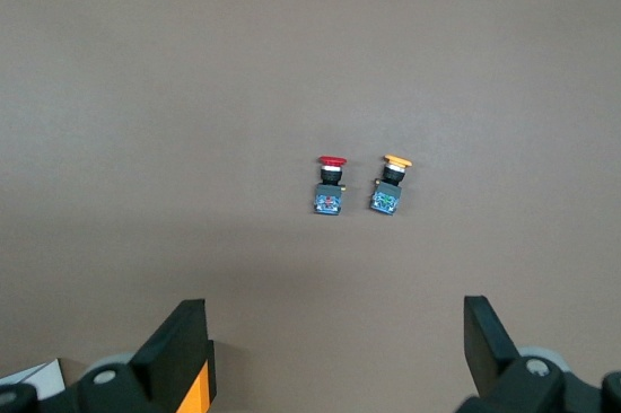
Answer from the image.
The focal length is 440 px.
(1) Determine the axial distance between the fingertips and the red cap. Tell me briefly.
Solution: 430 millimetres.
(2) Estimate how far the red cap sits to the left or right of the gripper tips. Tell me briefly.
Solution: Around 31 millimetres to the left.
